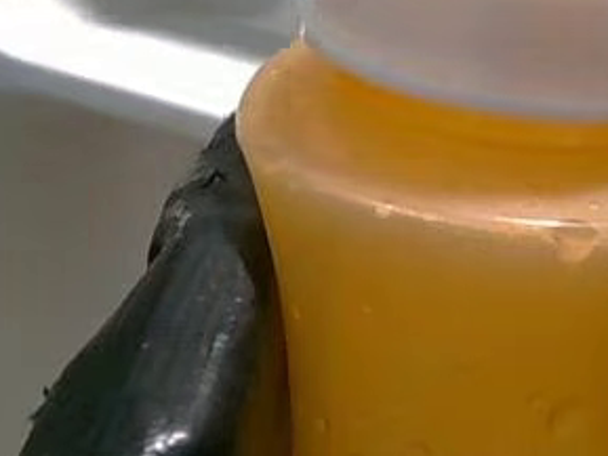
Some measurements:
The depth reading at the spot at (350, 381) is 6.8 cm.
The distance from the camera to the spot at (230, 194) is 7.0 cm.
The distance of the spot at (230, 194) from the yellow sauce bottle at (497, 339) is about 2.5 cm.
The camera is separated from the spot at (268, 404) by 6.6 cm.
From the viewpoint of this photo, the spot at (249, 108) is 7.1 cm away.
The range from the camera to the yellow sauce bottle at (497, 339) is 6.0 cm.
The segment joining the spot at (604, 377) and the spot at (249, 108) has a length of 3.6 cm.
